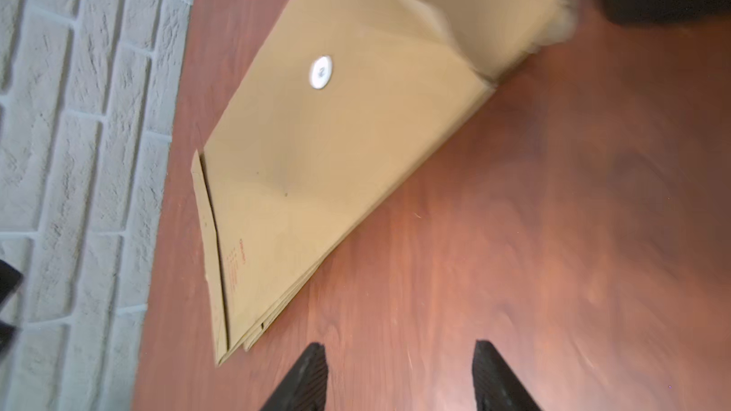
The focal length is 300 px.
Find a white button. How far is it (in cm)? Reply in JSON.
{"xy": [323, 65], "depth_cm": 23.9}
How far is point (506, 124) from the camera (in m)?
0.186
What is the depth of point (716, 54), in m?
0.140
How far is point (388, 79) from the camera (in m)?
0.191
